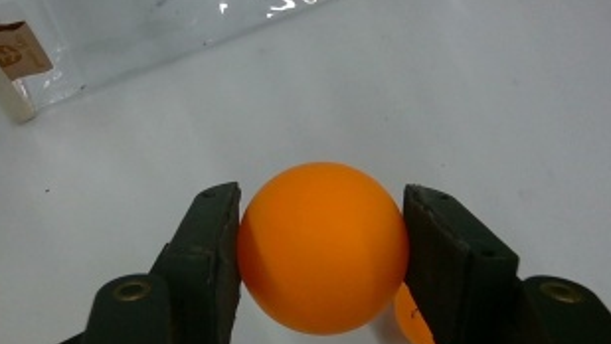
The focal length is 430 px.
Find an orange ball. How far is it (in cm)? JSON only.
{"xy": [323, 246], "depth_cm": 7.7}
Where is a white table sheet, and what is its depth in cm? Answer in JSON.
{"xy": [558, 105], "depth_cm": 23.0}
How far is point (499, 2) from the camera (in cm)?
24.5
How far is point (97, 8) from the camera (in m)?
0.22
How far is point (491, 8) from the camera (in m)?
0.24
